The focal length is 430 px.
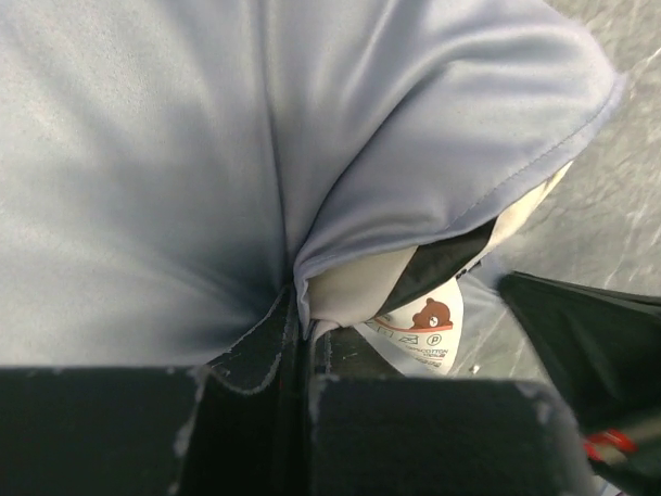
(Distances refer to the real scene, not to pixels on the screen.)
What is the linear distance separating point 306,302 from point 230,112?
0.092m

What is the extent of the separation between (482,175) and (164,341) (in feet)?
0.501

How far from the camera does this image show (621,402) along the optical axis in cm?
19.4

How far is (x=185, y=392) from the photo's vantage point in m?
0.034

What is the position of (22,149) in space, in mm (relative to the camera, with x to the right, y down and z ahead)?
(-122, -39, 167)

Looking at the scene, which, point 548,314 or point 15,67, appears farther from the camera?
point 548,314

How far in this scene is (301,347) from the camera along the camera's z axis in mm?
95

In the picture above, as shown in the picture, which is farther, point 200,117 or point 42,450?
point 200,117

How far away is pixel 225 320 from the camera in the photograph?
0.650ft

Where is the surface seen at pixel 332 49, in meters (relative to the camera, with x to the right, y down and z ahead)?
(0.001, -0.071, 0.150)

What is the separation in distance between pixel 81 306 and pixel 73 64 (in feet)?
0.322

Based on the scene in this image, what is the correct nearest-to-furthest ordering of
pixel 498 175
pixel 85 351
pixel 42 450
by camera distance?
pixel 42 450, pixel 498 175, pixel 85 351

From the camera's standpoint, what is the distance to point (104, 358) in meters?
0.186

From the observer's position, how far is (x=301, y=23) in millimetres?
154

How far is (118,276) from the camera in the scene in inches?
7.21

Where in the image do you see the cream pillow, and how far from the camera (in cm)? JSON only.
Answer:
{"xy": [357, 287], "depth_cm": 12.0}

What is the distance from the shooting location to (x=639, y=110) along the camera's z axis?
357mm

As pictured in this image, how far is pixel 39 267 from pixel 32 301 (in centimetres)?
1.4
